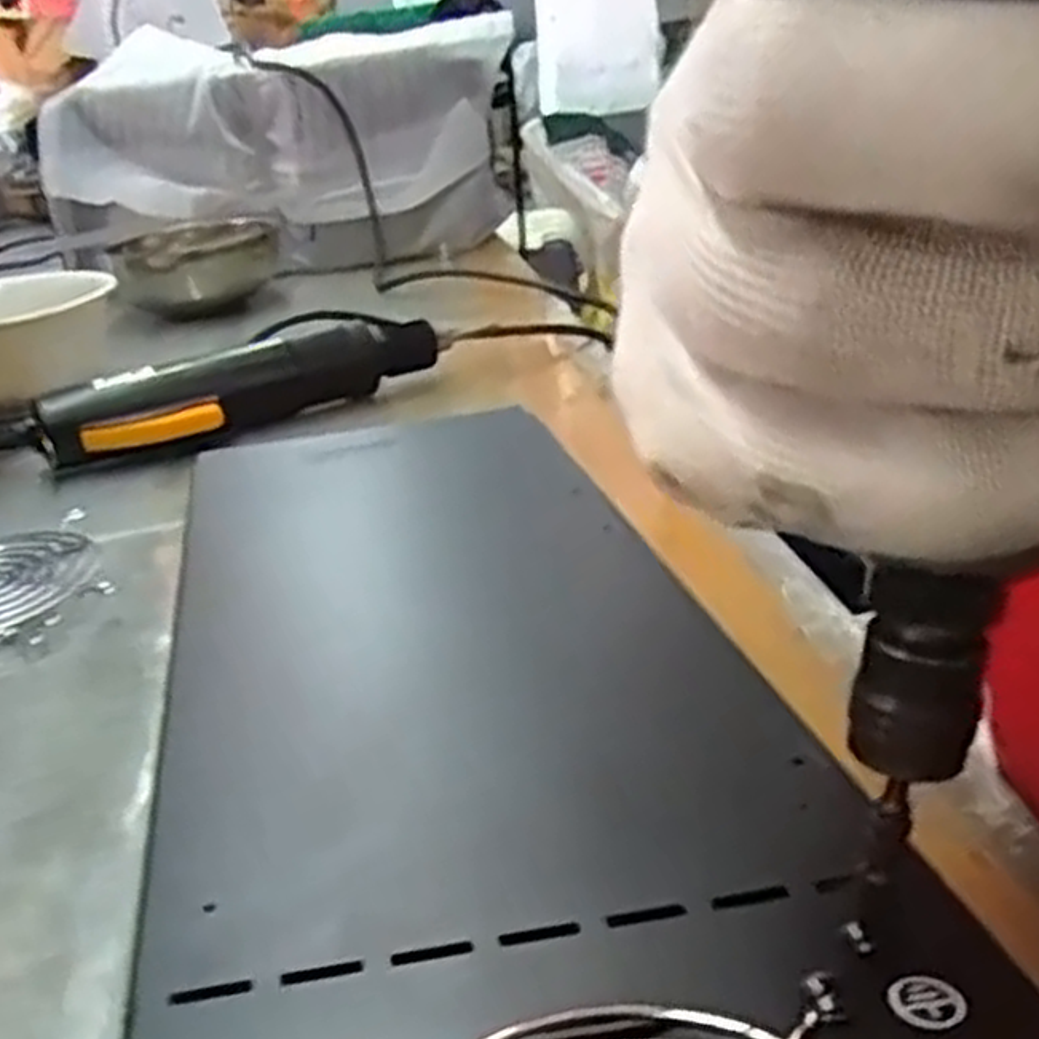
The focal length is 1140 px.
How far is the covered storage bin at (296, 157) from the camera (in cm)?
91.9
